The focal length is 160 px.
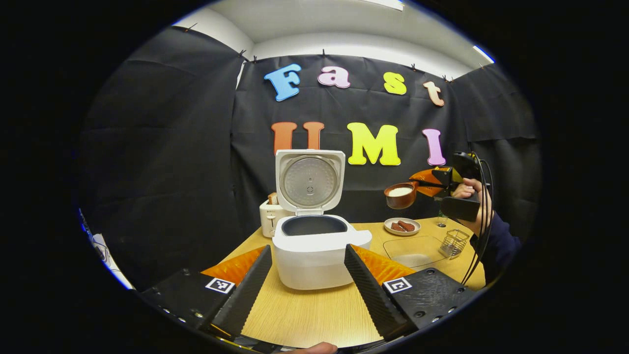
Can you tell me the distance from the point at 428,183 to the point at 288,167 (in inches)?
15.22

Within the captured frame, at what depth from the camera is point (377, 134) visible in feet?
2.906

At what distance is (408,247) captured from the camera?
18.98 inches

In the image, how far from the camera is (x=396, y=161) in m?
0.880

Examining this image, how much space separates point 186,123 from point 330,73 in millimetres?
969

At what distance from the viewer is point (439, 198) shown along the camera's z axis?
10.14 inches

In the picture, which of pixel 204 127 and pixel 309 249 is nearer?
pixel 309 249

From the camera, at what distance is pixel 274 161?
0.883m

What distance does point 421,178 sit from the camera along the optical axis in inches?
11.59

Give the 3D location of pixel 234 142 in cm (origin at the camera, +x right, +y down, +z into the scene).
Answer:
(-48.8, -25.9, 85.2)

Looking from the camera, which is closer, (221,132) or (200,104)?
(200,104)

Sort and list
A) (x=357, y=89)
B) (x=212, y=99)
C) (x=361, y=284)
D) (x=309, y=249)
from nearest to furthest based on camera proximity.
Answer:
(x=361, y=284) < (x=309, y=249) < (x=212, y=99) < (x=357, y=89)

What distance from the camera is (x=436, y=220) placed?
0.691m

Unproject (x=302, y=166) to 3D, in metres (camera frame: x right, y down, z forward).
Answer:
(-0.036, -0.045, 0.479)

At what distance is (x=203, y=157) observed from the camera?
664 mm

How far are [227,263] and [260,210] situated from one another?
19.96 inches

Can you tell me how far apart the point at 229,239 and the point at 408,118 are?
4.819 ft

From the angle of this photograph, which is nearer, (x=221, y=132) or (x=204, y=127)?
(x=204, y=127)

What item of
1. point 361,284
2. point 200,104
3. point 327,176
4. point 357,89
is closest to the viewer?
point 361,284

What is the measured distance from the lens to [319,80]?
859 millimetres

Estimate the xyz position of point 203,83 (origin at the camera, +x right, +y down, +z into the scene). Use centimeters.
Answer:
(-63.5, -62.1, 55.5)

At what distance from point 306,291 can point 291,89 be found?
1.146 m

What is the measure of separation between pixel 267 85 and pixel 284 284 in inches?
47.05
